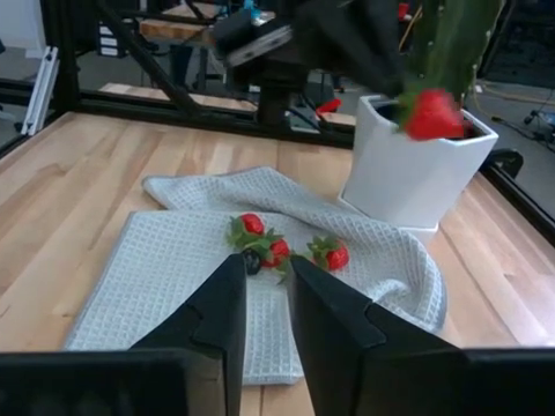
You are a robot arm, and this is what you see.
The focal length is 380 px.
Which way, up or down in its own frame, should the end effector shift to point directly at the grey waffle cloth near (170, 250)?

down

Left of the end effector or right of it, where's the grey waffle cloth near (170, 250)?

left

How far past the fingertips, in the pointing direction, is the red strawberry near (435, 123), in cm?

14.0

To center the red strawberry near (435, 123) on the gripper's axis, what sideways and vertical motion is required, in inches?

right by 4.4, up by 0.9

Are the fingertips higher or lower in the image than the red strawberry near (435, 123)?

Lower

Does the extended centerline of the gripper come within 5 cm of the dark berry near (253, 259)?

Nope

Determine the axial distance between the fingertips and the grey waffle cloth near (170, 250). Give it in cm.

24.2

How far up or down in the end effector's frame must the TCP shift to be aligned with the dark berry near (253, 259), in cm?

down by 11.7

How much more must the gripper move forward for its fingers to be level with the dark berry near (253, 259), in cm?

22.3

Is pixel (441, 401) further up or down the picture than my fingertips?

Down

